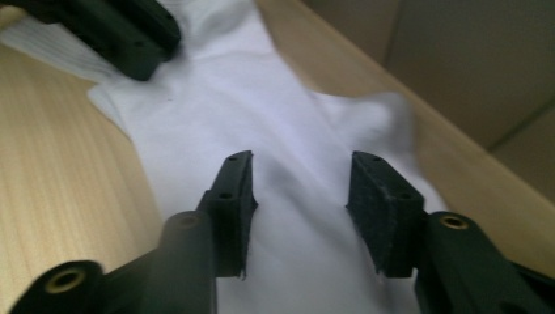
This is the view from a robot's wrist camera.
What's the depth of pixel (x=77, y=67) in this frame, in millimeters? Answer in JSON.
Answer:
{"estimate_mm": 167}
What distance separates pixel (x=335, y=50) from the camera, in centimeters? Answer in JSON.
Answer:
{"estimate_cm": 15.1}
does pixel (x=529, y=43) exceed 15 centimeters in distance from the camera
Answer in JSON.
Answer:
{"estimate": false}
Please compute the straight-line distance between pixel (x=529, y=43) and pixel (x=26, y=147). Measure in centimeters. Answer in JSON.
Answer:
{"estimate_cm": 21.2}
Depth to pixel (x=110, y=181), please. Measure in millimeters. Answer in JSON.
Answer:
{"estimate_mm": 133}
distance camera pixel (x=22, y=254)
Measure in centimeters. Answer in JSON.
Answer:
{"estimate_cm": 12.1}
